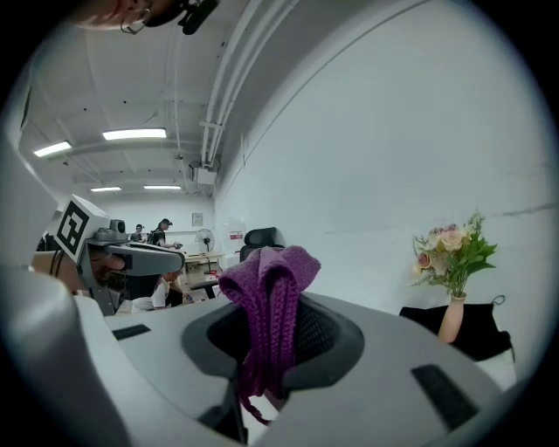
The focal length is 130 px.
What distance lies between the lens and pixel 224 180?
9.034 ft

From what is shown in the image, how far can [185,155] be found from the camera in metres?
2.553

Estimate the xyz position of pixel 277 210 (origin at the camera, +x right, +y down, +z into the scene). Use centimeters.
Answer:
(-1.6, -10.4, 105.7)

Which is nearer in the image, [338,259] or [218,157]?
[338,259]

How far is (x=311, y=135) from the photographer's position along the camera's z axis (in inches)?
27.76

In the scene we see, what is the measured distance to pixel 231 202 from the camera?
7.813ft

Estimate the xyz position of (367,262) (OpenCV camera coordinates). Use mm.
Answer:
(367, 161, 479)

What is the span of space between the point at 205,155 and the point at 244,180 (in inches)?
52.11

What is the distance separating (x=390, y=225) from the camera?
0.400 meters

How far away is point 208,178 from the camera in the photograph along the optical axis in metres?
3.158

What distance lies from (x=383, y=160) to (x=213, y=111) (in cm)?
203.9

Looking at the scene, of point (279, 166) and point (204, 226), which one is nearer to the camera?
point (279, 166)

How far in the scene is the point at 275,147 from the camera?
1045mm

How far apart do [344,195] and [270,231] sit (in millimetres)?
644

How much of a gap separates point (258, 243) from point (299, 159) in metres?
0.731

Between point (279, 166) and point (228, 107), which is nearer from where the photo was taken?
point (279, 166)

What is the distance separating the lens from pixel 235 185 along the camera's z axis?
210.9cm
